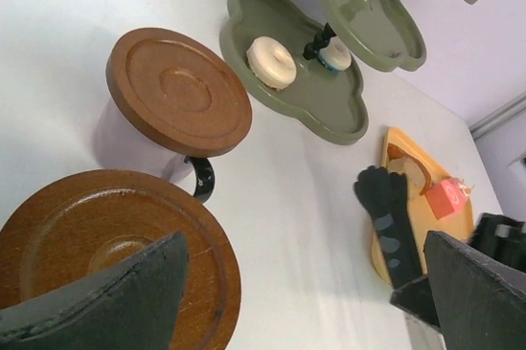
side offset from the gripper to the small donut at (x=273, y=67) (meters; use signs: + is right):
-0.043
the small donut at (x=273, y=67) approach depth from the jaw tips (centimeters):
36.2
